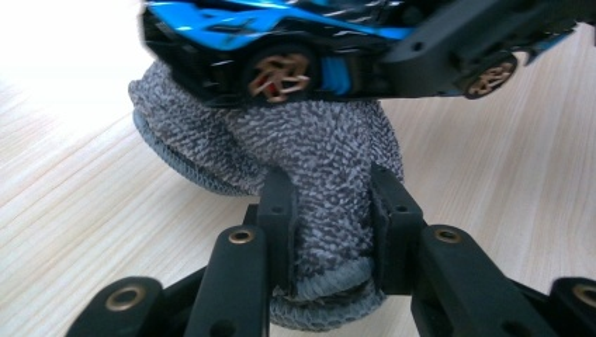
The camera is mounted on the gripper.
Q: Compute the depth of pixel (x=75, y=195) in camera coordinates.
A: It's 177 millimetres away.
Q: Depth to the sock at (x=316, y=155), please.
A: Roughly 86 millimetres from the viewpoint.
Q: How far from the camera would you say pixel (x=314, y=37) is?
A: About 81 millimetres.
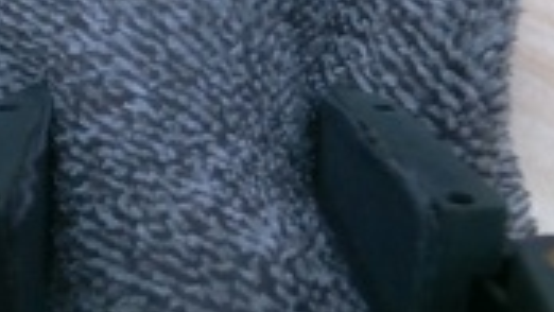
Q: Compute the depth of the grey knitted cloth at (x=234, y=7) in camera coordinates.
A: It's 94 millimetres away.
Q: Depth to pixel (x=450, y=49), please.
A: Roughly 103 millimetres from the viewpoint.
Q: How far from the camera would you say pixel (x=224, y=300) is?
A: About 83 millimetres.
